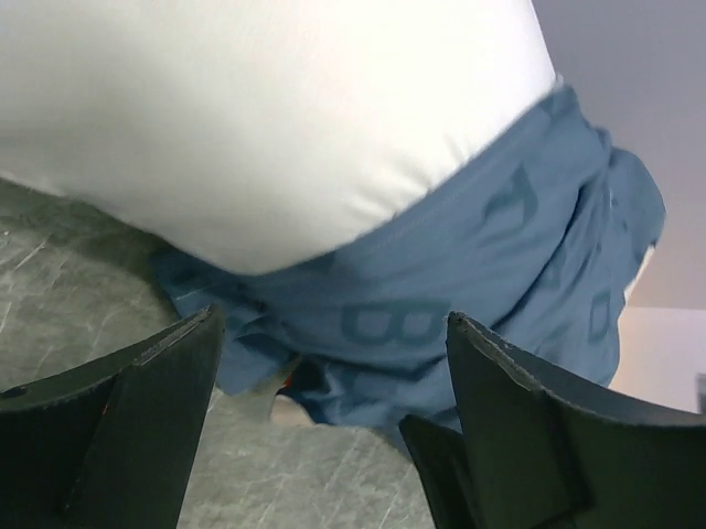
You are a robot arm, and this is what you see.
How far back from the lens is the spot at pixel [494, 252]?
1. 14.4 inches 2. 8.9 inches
2
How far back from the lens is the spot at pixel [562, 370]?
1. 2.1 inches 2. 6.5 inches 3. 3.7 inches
3
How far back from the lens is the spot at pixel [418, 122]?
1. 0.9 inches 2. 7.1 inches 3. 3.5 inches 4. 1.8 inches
2
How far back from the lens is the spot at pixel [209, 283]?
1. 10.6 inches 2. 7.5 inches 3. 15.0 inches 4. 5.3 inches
1
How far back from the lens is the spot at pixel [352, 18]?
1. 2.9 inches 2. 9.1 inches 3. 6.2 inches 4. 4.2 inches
3
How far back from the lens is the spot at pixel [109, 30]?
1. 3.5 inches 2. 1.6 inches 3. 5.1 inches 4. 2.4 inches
3
